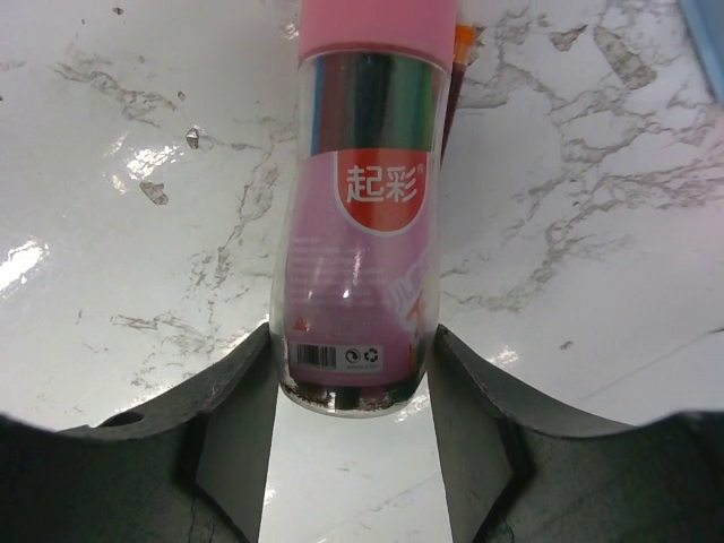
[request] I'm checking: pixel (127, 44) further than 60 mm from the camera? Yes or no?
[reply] yes
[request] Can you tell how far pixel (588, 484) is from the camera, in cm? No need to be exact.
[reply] 5
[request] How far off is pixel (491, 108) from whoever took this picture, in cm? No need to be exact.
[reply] 15
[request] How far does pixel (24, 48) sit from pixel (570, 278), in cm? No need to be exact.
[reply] 21
